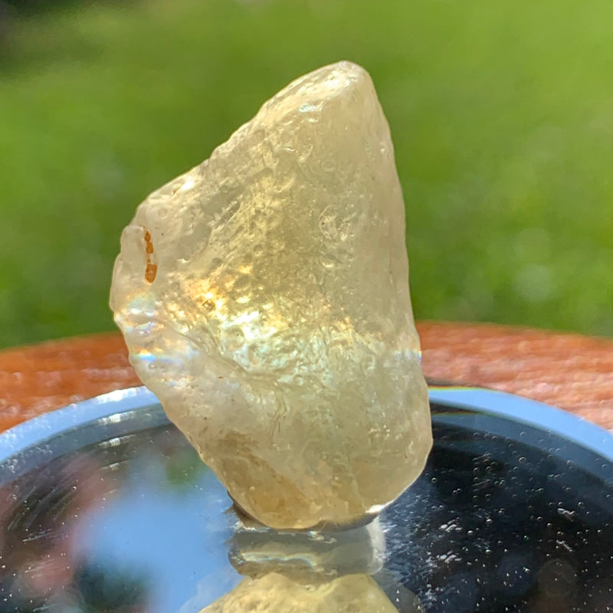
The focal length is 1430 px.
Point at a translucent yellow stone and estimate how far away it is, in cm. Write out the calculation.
Location: (283, 307)
Edge pixels: (272, 100), (299, 526)
Span in the image = √((299 − 272)² + (526 − 100)²) = 427 px
Physical span ≈ 3.0 cm
Distance = focal length × physical span / span in the image = 1430 × 3.0 / 427 = 10.0 cm
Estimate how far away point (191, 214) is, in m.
0.103
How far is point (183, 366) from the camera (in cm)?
10.2
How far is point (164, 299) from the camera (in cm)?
10.3
